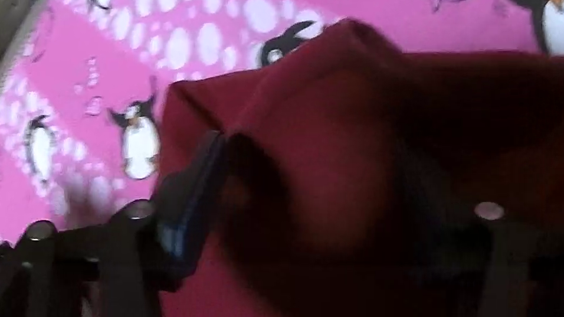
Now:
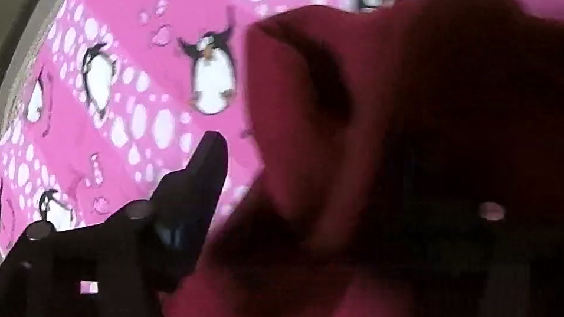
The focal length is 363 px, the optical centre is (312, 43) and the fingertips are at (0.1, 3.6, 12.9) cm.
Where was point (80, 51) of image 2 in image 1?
[24, 123]
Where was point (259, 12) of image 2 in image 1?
[177, 78]
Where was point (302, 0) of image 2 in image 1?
[215, 66]
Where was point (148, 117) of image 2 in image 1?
[85, 185]
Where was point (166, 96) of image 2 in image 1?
[100, 164]
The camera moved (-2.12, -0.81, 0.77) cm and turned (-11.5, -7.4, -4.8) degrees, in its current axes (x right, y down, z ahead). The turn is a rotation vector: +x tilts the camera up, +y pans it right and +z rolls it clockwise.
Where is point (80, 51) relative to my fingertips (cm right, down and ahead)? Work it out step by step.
Match in image 1: (24, 123)
Lens distortion: too large to triangulate
Estimated depth: about 25.7 cm
Right of the camera: about -19.2 cm
Down from the camera: about 0.6 cm
Offset = (right, down, depth) - fingertips = (-19.2, 0.6, 25.7) - (0.1, 3.6, 12.9) = (-19.3, -3.0, 12.8) cm
Would the fingertips close on that exact spot? no
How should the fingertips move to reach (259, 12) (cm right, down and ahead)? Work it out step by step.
Match in image 1: (177, 78)
Lens distortion: too large to triangulate
Estimated depth: about 19.4 cm
Right of the camera = (x - centre x) * depth / focal length = (259 - 312) * 19.4 / 363 = -2.8 cm
Down from the camera = (y - centre y) * depth / focal length = (12 - 43) * 19.4 / 363 = -1.7 cm
Offset = (right, down, depth) - fingertips = (-2.8, -1.7, 19.4) - (0.1, 3.6, 12.9) = (-2.9, -5.3, 6.5) cm
Would the fingertips close on that exact spot? no
